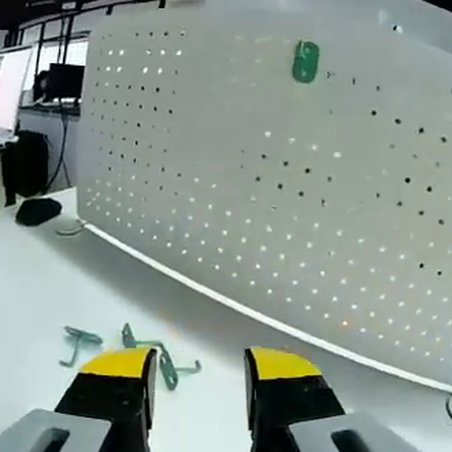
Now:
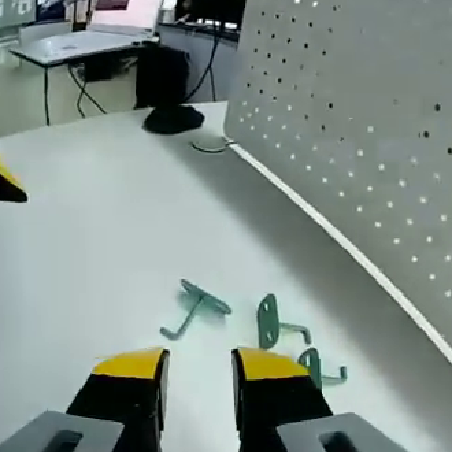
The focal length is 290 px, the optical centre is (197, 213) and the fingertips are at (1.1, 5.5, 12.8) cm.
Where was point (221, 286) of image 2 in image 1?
[92, 325]
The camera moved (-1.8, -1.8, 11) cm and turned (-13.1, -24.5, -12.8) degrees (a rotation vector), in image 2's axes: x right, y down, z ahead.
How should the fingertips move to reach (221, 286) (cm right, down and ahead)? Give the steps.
In image 1: (92, 325)
Lens distortion: too large to triangulate
Depth ≈ 23.4 cm
Right of the camera = (x - centre x) · depth / focal length = (221 - 197) · 23.4 / 290 = 1.9 cm
Down from the camera = (y - centre y) · depth / focal length = (286 - 213) · 23.4 / 290 = 5.9 cm
Offset = (right, down, depth) - fingertips = (1.9, 5.9, 23.4) - (1.1, 5.5, 12.8) = (0.8, 0.4, 10.6) cm
Between the fingers? no
